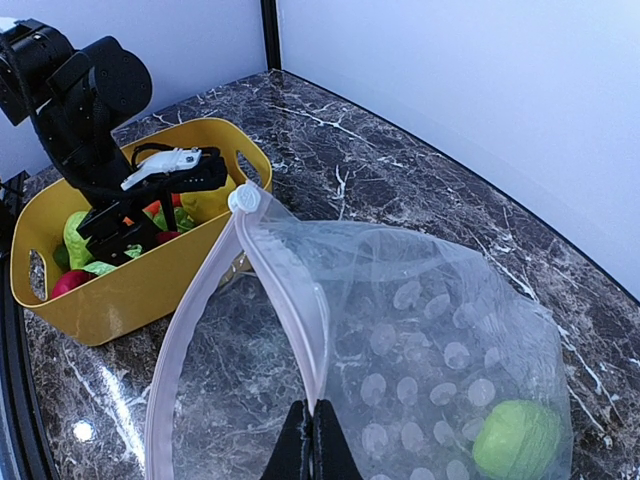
### Distance of pixel 110,149 from camera < 0.4 m?
A: No B: Yes
B

### I need the actual distance from pixel 251,291 to pixel 601,151, not the on-screen one.
A: 0.964 m B: 1.865 m C: 0.499 m
C

### Find the depth of pixel 90,55.
A: 0.191 m B: 0.341 m
A

### whats closer to the camera pixel 50,117 or pixel 251,291
A: pixel 251,291 B: pixel 50,117
B

### Estimate the camera's range to pixel 69,93.
A: 0.205 m B: 0.107 m
A

